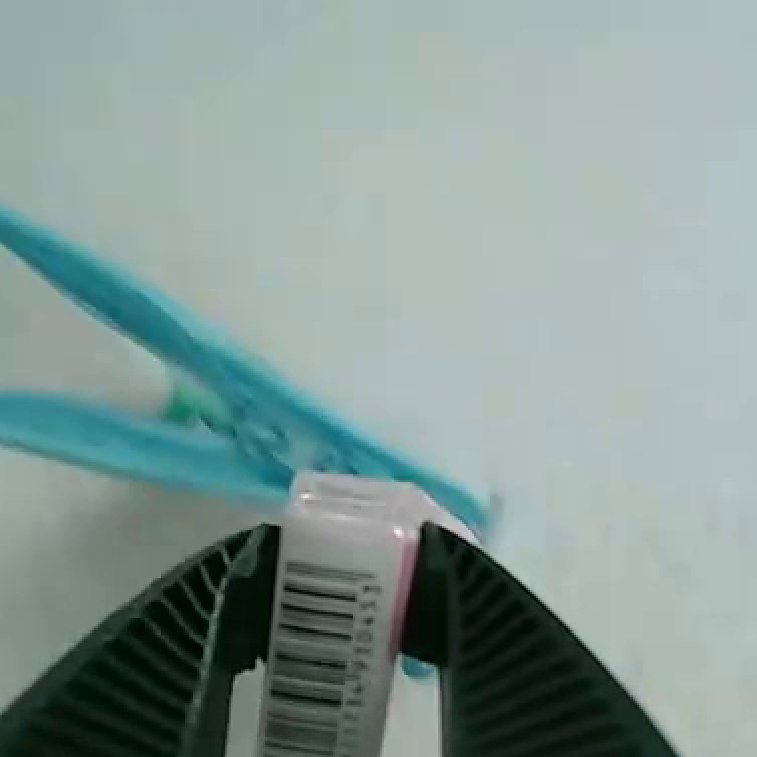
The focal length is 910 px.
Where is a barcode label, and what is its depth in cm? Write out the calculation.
Pixel: (320, 597)
Opposite edges: (273, 659), (350, 672)
Apparent size = √((350 − 273)² + (672 − 659)²) = 78 px
Real size ≈ 1.1 cm
Distance = focal length × real size / apparent size = 910 × 1.1 / 78 = 12.8 cm
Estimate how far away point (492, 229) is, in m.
0.375
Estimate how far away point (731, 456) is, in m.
0.325
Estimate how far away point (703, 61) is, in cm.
37.4
